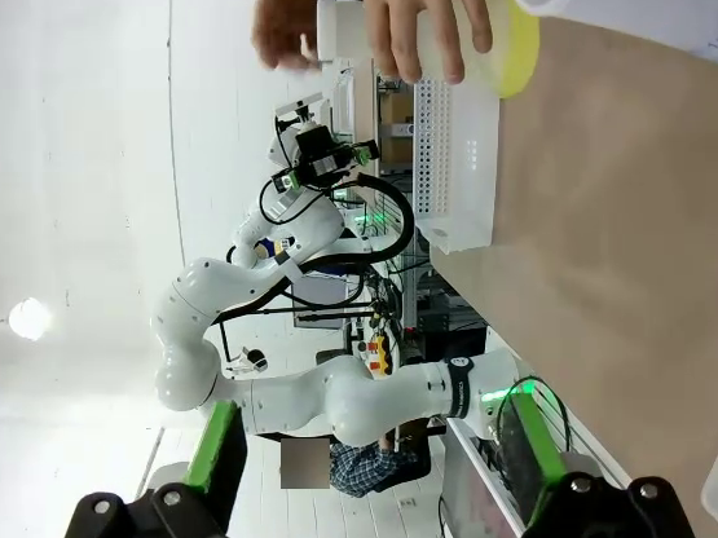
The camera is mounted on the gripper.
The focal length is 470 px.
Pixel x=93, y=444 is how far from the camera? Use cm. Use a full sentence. The camera sees pixel x=93, y=444 at a depth of 326.5 cm.
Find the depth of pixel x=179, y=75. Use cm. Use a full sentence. Seen from the camera, pixel x=179, y=75 lies at a depth of 418.5 cm.
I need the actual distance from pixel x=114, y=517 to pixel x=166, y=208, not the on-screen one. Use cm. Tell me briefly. Straight-line distance, pixel x=114, y=517 to pixel x=166, y=208: 489.2 cm.
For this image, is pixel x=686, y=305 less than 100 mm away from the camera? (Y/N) N.
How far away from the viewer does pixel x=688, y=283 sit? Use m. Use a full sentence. Pixel x=688, y=283 appears at a camera distance of 0.310 m.
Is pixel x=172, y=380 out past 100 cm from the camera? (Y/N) N.
